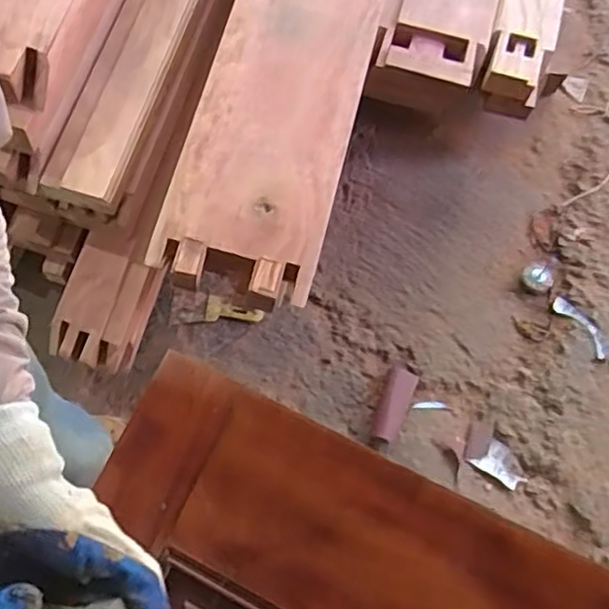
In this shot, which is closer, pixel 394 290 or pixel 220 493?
pixel 220 493

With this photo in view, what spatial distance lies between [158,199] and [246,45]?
0.305 metres

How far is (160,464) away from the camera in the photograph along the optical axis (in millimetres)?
612

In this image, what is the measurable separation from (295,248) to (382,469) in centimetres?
41.5

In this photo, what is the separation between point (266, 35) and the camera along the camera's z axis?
1.086 meters

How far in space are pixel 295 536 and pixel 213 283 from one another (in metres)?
0.858

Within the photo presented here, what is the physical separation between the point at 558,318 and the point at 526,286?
95 millimetres

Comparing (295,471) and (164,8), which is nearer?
(295,471)

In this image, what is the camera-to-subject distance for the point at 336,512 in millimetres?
610

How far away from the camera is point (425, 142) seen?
1564mm

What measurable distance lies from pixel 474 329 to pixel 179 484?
1.006 meters

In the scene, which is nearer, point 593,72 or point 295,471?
point 295,471

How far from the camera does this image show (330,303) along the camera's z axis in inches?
56.96

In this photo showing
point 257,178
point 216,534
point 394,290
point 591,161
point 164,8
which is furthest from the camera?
point 591,161

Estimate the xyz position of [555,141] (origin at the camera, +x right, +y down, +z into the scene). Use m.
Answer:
(0.578, -0.383, 1.636)

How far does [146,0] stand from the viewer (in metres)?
1.147

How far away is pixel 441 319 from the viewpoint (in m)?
1.470

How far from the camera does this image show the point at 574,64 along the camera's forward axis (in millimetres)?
1724

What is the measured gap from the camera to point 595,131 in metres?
1.671

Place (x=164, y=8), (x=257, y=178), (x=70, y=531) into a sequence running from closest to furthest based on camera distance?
1. (x=70, y=531)
2. (x=257, y=178)
3. (x=164, y=8)

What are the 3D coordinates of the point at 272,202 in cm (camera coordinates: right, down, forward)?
(-5.2, -15.4, 98.7)

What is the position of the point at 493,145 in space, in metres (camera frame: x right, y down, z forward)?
(0.424, -0.365, 1.578)

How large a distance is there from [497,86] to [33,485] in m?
1.407
